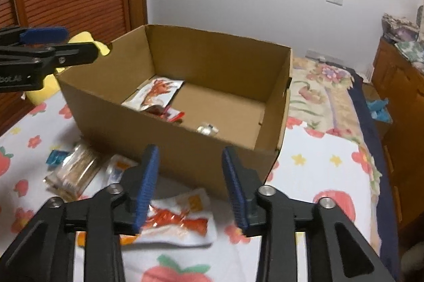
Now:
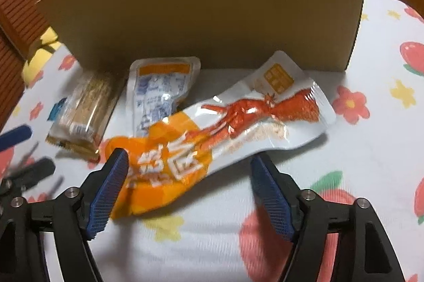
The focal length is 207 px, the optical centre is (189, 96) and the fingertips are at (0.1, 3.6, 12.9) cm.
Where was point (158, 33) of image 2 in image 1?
[134, 148]
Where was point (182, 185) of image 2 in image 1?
[120, 243]
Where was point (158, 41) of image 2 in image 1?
[133, 150]
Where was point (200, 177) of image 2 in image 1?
[130, 242]
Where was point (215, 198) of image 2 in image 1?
[136, 254]
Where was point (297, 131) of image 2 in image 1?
[191, 237]
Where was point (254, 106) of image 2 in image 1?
[172, 216]
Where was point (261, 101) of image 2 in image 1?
[177, 215]
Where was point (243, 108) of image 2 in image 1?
[165, 215]
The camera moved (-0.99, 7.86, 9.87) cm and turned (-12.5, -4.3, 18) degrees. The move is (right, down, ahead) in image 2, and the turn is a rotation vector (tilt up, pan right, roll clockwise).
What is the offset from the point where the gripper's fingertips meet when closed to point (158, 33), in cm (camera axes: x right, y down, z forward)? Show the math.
In image 1: (134, 148)
Lens distortion: too large to triangulate
Depth: about 16.8 cm
Right of the camera: about -2.7 cm
Down from the camera: about -5.3 cm
From the fingertips = (right, down, depth) - fingertips = (-2.7, -5.3, 16.8) - (0.1, 3.6, 12.9) = (-2.8, -8.9, 3.9) cm
If I closed now, would that point be between the fingertips? no
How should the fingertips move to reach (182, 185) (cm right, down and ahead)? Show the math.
In image 1: (120, 243)
Lens distortion: too large to triangulate
Depth: about 11.6 cm
Right of the camera: about -0.5 cm
Down from the camera: about 5.4 cm
From the fingertips = (right, down, depth) - fingertips = (-0.5, 5.4, 11.6) - (0.1, 3.6, 12.9) = (-0.6, 1.8, -1.3) cm
If I closed now, would that point be between the fingertips? maybe
